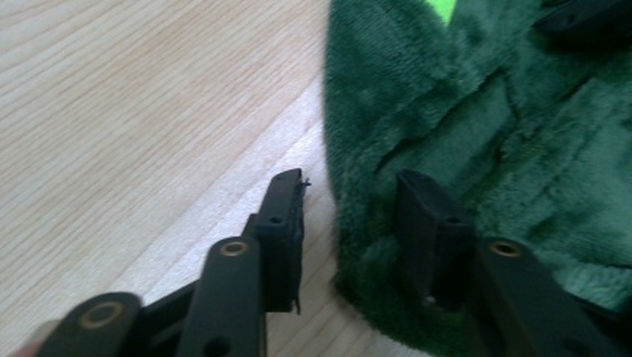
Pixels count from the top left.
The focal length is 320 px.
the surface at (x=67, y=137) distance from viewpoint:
4.4 inches.
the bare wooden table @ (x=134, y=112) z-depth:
4.5 inches.
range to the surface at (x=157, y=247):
4.2 inches.
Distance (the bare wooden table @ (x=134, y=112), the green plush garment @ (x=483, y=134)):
4.6 inches.
